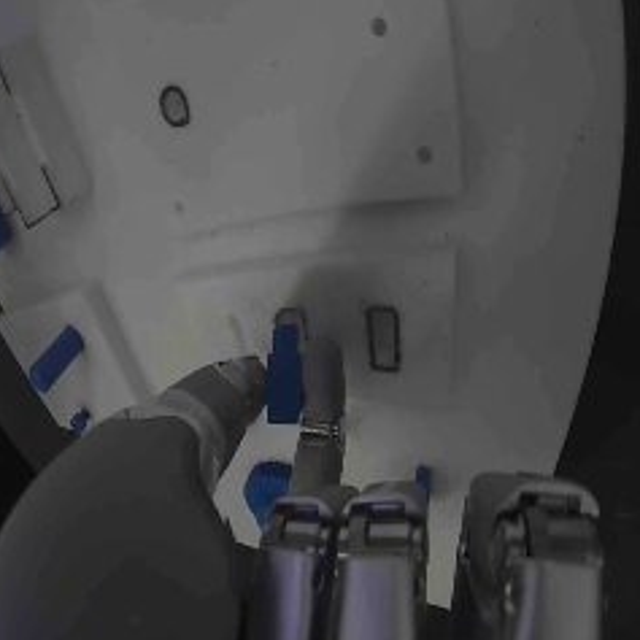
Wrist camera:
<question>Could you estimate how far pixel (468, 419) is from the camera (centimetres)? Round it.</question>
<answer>About 15 centimetres</answer>
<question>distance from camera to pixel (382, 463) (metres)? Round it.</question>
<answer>About 0.18 metres</answer>
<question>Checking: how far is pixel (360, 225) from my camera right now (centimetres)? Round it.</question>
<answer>About 13 centimetres</answer>
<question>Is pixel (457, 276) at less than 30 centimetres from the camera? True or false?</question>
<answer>True</answer>
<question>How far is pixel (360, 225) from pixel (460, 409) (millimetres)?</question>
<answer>About 73 millimetres</answer>
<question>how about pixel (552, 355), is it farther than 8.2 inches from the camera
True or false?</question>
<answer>False</answer>
